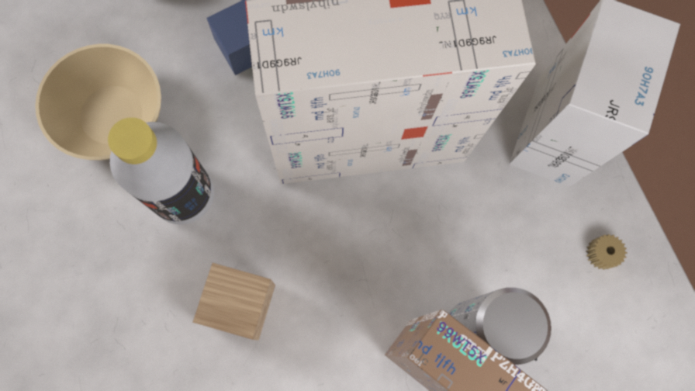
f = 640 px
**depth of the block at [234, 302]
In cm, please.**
52.1 centimeters

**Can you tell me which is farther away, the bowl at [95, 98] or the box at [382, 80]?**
The bowl

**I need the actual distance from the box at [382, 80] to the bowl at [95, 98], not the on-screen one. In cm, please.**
33.9 centimeters

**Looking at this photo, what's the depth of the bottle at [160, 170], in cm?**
46.3 centimeters

